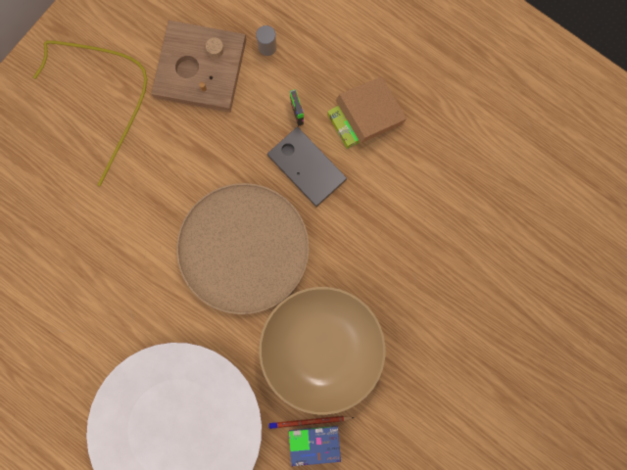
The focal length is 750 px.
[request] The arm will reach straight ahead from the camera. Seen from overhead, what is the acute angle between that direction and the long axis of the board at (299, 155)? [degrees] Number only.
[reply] 44
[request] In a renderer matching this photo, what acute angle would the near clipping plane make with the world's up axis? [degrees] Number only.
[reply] 81
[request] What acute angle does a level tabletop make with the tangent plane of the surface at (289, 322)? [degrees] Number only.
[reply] 38
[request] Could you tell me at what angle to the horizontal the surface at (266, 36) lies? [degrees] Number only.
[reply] 1
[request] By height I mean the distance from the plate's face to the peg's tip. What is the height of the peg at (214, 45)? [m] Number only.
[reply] 0.015
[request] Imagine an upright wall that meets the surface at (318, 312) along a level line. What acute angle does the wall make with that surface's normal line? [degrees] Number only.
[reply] 31
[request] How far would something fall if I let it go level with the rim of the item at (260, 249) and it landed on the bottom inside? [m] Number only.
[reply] 0.010
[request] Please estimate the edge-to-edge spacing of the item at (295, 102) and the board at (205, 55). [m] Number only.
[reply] 0.081
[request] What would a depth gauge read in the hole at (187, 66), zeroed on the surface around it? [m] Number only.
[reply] 0.015
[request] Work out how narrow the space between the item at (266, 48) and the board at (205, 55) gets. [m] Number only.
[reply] 0.018
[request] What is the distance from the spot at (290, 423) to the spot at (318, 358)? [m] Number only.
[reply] 0.093
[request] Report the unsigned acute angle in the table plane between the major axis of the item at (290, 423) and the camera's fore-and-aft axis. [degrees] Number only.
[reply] 83
